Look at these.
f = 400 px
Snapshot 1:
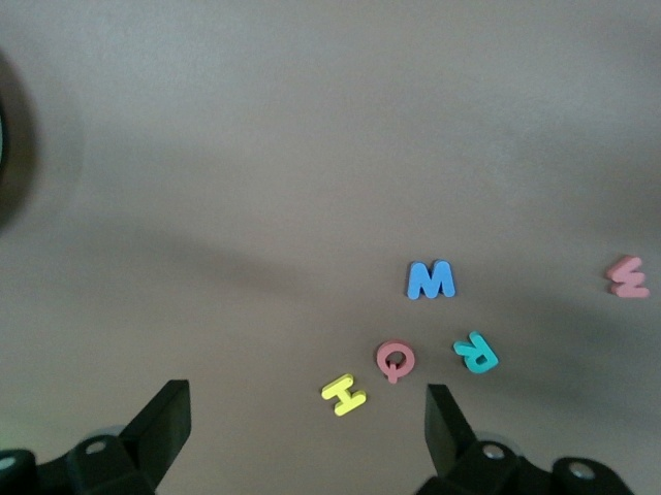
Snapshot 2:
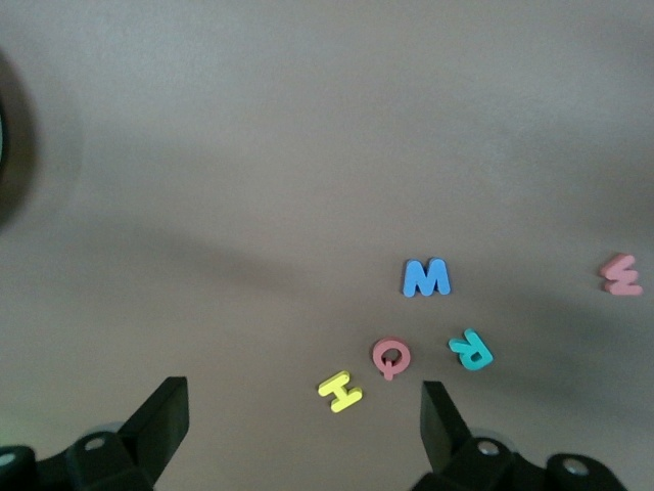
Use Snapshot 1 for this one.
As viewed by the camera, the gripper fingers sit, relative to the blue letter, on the left.
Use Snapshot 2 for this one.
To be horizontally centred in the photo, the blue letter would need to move left.
